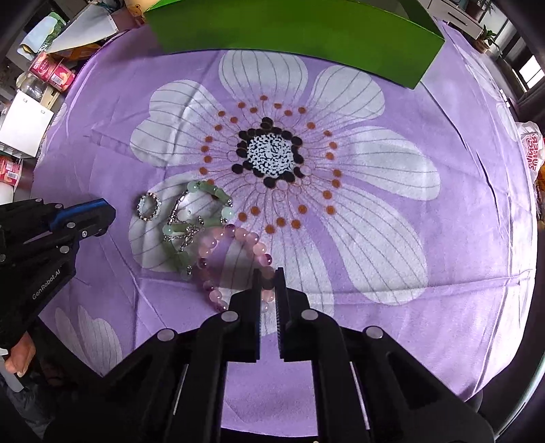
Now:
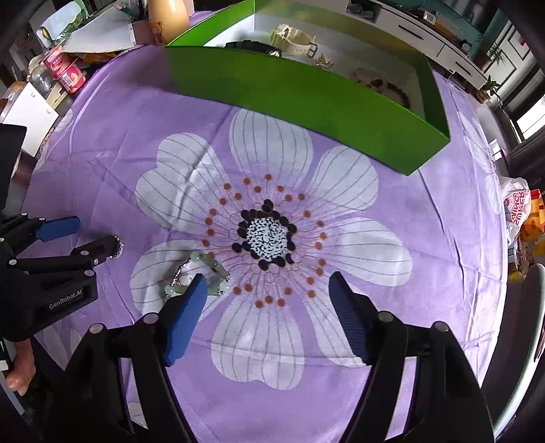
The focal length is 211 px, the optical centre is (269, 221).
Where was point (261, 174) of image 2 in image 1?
[256, 97]
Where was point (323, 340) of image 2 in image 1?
[354, 270]
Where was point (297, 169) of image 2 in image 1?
[293, 87]
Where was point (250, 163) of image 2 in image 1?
[243, 90]
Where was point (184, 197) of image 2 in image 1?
[178, 133]
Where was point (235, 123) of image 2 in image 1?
[224, 62]
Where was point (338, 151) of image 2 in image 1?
[334, 70]
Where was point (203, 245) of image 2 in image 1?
[200, 173]
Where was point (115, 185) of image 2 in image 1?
[110, 145]
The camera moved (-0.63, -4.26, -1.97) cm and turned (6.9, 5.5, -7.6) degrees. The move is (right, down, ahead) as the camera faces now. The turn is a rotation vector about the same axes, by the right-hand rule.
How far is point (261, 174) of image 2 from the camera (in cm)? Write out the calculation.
Match in image 1: (256, 97)
Lens distortion: too large to triangulate
Depth by eye: about 17.6 cm
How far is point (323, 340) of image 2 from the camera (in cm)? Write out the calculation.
Match in image 1: (354, 270)
Lens distortion: too large to triangulate
Depth by eye: about 14.4 cm
